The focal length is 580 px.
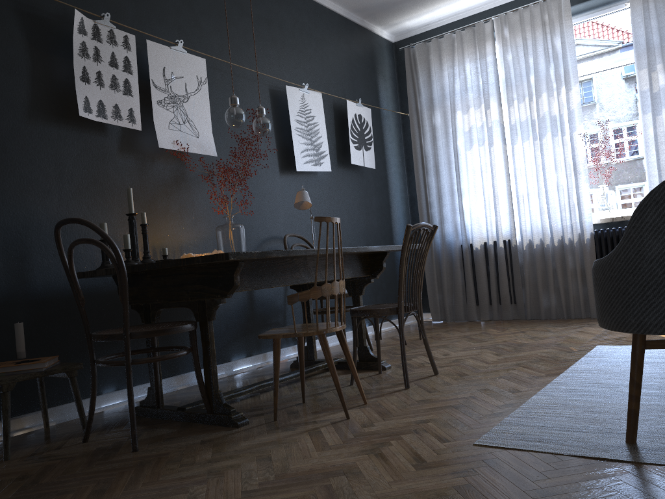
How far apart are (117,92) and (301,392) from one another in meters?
1.92

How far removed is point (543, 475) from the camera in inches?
62.6

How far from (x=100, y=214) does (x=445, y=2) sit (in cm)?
386

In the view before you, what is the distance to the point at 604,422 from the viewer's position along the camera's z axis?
2.00m

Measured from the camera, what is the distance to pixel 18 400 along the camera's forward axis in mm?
2707

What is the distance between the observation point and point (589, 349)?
11.3 ft

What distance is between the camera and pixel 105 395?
304cm

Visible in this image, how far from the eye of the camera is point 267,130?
130 inches

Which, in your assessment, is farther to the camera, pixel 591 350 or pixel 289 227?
pixel 289 227

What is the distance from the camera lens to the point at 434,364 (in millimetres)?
3110

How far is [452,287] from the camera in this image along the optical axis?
223 inches

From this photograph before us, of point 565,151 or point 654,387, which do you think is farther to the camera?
point 565,151

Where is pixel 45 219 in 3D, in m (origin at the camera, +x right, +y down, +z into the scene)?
(-1.44, -0.20, 2.89)

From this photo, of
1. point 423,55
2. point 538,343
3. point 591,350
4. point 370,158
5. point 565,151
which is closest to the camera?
point 591,350

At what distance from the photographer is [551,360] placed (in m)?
3.22

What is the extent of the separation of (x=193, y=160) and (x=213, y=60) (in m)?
0.75

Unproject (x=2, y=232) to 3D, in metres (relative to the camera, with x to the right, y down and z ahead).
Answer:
(-1.56, -0.12, 2.71)

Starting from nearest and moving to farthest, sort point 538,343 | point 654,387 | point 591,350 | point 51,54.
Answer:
point 654,387
point 51,54
point 591,350
point 538,343

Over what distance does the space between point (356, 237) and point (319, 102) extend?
1.23 m

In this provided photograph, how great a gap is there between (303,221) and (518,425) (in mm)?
2825

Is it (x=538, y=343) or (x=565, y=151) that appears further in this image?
(x=565, y=151)

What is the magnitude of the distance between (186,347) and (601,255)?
3.78 metres

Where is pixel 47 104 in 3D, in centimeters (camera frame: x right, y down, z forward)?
(-146, -79, 295)
